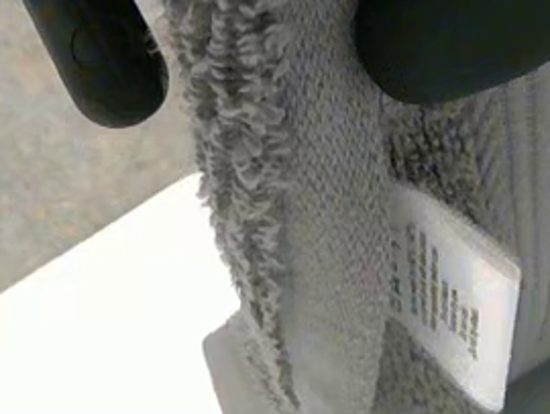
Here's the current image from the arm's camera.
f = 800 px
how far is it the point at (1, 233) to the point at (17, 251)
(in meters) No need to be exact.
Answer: 0.02 m
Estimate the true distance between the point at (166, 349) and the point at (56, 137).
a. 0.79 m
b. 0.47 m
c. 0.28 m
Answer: c
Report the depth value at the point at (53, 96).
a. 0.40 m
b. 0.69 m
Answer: b
